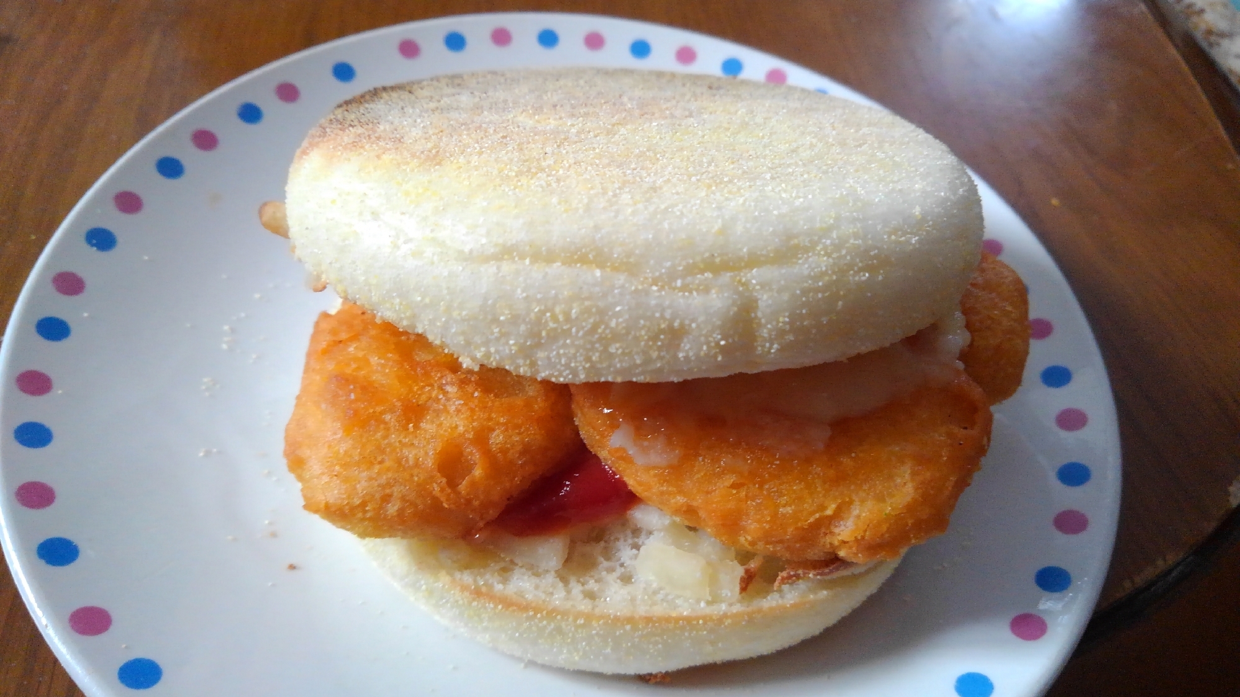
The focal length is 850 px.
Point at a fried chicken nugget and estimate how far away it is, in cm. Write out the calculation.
Pixel: (800, 480)
Opposite edges: (584, 439), (971, 476)
Apparent size = √((971 − 584)² + (476 − 439)²) = 389 px
Real size ≈ 5.5 cm
Depth = focal length × real size ÷ apparent size = 850 × 5.5 ÷ 389 = 12.0 cm
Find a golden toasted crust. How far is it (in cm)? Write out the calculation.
Pixel: (634, 222)
Opposite edges: (287, 202), (976, 242)
Apparent size = √((976 − 287)² + (242 − 202)²) = 690 px
Real size ≈ 8.4 cm
Depth = focal length × real size ÷ apparent size = 850 × 8.4 ÷ 690 = 10.3 cm
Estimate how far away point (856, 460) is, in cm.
11.9
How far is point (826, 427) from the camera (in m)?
0.121
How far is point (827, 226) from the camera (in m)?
0.100
